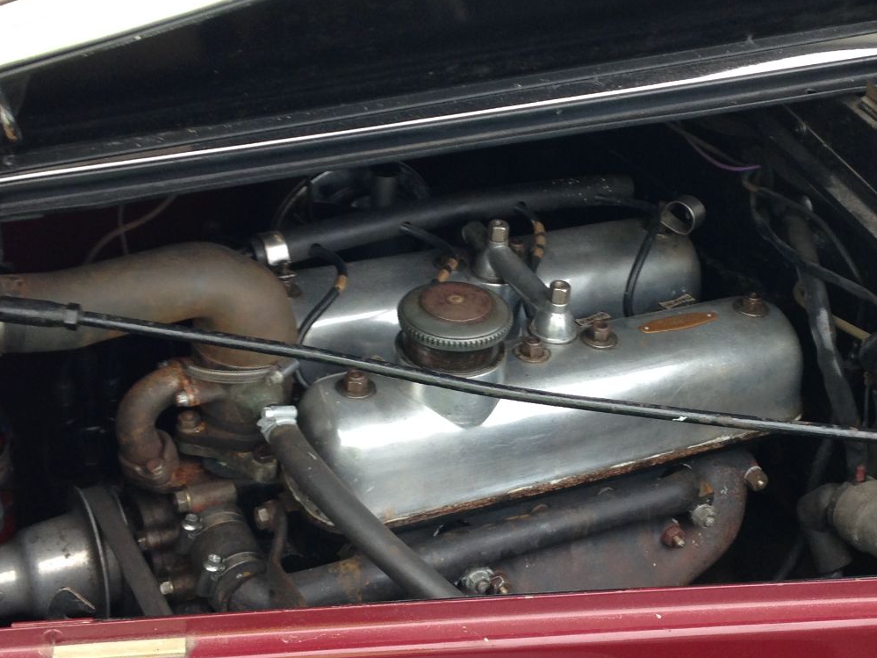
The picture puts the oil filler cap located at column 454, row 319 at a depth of 1.71 meters.
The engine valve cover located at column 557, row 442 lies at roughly 1.75 meters from the camera.
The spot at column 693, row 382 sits 1.82 meters from the camera.
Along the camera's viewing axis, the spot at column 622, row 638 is 1.41 meters out.
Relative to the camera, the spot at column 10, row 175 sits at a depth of 1.52 meters.
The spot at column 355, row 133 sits 1.61 meters from the camera.
